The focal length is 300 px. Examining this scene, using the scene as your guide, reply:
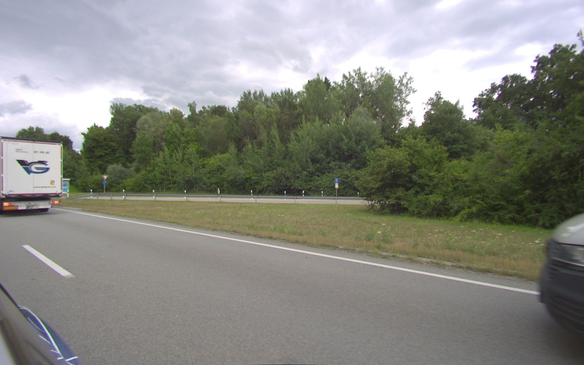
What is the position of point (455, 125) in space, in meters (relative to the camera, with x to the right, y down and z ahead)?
(21.85, -7.05, 39.45)

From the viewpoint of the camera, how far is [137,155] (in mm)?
70684

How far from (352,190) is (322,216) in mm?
23500

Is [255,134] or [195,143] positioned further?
[195,143]

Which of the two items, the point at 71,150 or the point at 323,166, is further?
the point at 323,166

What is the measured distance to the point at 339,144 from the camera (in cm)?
4871

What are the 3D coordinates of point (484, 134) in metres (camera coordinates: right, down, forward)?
(27.67, -6.39, 42.69)

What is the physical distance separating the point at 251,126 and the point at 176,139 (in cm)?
1694

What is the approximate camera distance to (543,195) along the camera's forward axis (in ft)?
46.5

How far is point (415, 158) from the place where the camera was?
1909 centimetres

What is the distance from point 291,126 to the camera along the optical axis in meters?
64.8

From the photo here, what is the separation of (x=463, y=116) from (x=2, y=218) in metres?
45.0

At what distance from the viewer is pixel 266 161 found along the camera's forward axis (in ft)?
165

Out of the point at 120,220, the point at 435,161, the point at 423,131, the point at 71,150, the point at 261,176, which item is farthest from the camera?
the point at 261,176

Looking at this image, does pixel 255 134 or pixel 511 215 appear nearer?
pixel 511 215

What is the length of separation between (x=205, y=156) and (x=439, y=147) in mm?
58120

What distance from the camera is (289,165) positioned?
47526 millimetres

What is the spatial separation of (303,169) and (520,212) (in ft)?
109

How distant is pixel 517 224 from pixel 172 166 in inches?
2325

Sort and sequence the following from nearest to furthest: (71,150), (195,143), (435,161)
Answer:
(71,150) → (435,161) → (195,143)

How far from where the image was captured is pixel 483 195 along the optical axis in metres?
15.6

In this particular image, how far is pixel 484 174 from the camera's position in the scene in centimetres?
1596

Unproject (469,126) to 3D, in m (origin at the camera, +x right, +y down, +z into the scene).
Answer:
(23.94, -7.00, 40.00)
